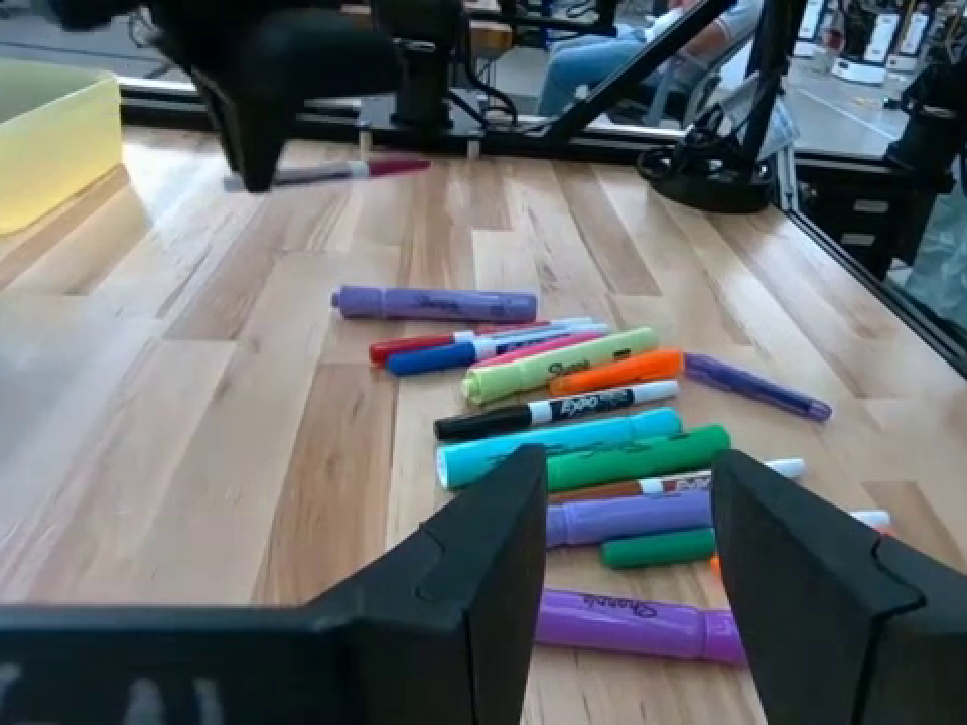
Query: In image terms, which way, right or left, should the gripper shift to go from the orange marker located at <651, 365> over to the yellow-green marker located at <490, 383>?
Result: left
Query: With only the camera's flash as light, would the purple marker located at <585, 621> receive more flash light than the yellow-green marker located at <490, 383>?
Result: yes
Query: Facing the camera, which way do I nudge the orange marker located at <651, 365> so it gets nearer the yellow-green marker located at <490, 383>, my left or right?
Result: right
Query: If the purple marker located at <585, 621> and the orange marker located at <651, 365> were lined up directly in front of the lens without changing how far each is from it, which would stay fully visible, the purple marker located at <585, 621> or the orange marker located at <651, 365>?
Result: the purple marker
Query: If this picture were rotated 90 degrees clockwise, which of the purple marker located at <585, 621> or the yellow-green marker located at <490, 383> would be further left?
Result: the purple marker
